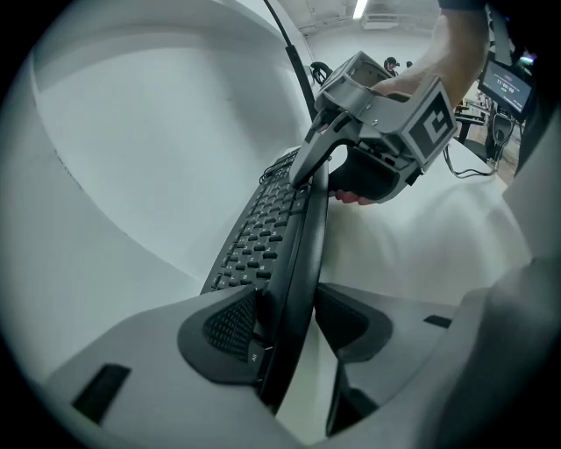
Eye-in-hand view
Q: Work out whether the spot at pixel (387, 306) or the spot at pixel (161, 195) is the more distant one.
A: The spot at pixel (161, 195)
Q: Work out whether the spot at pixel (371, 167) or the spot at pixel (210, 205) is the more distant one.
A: The spot at pixel (210, 205)
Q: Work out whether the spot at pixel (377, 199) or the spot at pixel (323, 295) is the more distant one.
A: The spot at pixel (377, 199)
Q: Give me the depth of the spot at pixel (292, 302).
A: 98 millimetres
